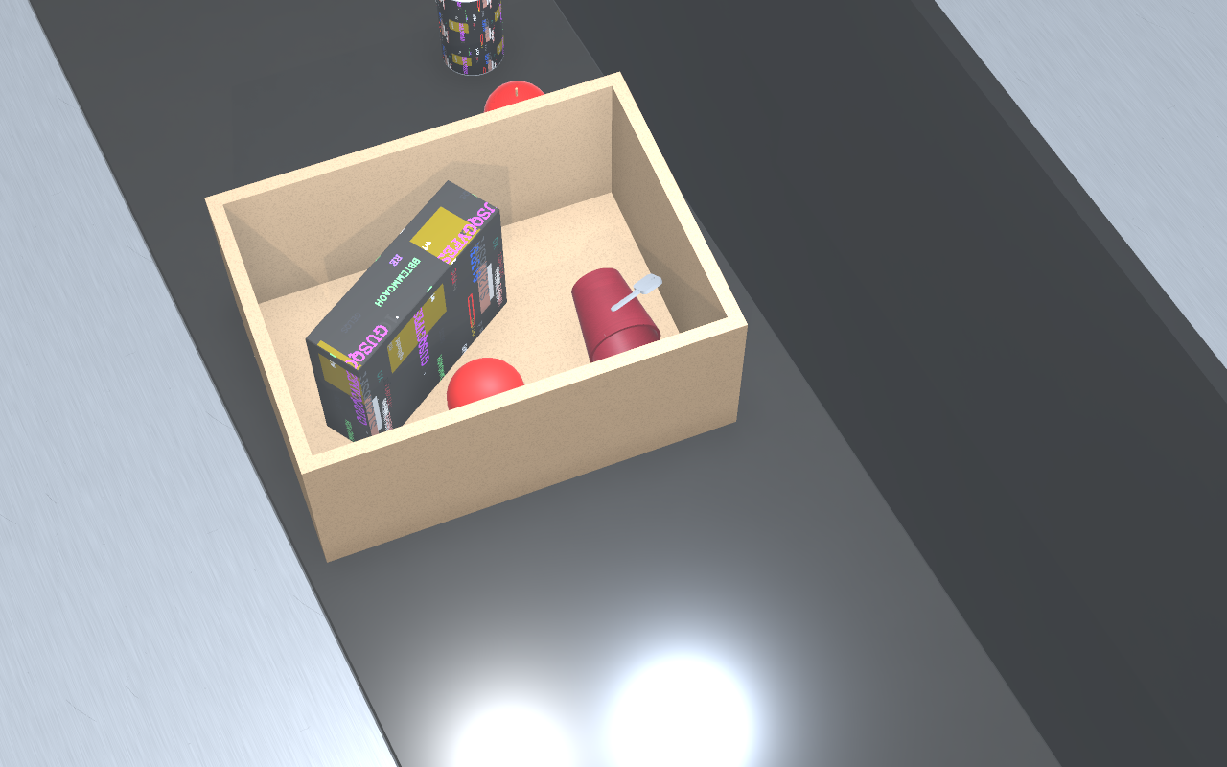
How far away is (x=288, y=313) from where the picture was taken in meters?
1.872

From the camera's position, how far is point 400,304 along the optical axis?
169.3 centimetres

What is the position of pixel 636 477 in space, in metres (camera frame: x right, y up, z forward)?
(0.021, -0.087, 1.786)

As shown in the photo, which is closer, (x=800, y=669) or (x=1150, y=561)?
(x=800, y=669)

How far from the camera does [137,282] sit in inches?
104.69

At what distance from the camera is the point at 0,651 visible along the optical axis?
2.383m

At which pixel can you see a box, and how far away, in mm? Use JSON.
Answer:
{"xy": [409, 315], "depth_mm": 1694}

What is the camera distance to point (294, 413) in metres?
1.623

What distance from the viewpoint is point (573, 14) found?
281.0 cm

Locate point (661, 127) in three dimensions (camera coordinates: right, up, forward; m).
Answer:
(0.066, 0.350, 2.655)

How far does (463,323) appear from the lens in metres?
1.810

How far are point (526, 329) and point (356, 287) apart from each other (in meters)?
0.218

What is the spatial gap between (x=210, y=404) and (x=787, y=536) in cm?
106.7

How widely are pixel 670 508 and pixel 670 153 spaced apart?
3.262ft

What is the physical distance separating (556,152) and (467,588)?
0.430m

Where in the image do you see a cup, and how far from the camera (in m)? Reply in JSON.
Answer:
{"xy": [607, 323], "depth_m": 1.788}

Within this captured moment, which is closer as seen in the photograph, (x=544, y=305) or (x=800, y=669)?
(x=800, y=669)

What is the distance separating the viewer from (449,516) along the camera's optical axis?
5.760 feet

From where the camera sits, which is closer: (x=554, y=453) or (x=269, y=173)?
(x=554, y=453)
